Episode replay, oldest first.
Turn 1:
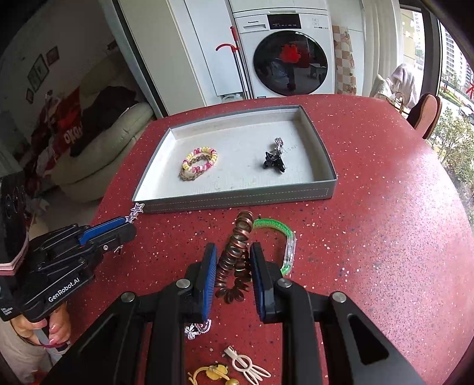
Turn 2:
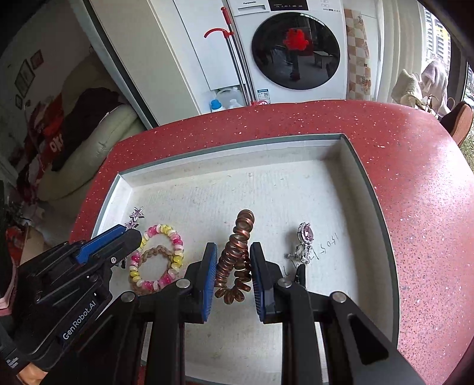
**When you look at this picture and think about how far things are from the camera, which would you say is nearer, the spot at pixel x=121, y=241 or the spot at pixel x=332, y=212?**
the spot at pixel x=121, y=241

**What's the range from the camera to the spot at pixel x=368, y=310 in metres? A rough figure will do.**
0.09 m

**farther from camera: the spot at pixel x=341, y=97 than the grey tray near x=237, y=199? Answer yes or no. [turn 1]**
yes

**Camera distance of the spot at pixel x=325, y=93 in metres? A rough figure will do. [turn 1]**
1.07 m

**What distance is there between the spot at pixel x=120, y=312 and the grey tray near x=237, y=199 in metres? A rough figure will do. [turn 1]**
0.19 m

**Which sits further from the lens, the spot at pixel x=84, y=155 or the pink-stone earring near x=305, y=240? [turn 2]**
the spot at pixel x=84, y=155

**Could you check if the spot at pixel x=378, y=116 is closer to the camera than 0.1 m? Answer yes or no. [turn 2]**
no

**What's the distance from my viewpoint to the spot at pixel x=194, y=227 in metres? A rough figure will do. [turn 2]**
0.18 m

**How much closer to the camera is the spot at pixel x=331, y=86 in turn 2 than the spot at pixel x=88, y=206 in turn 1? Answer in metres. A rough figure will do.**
0.33 m

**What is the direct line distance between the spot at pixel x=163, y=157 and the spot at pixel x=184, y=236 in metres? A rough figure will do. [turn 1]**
0.19 m

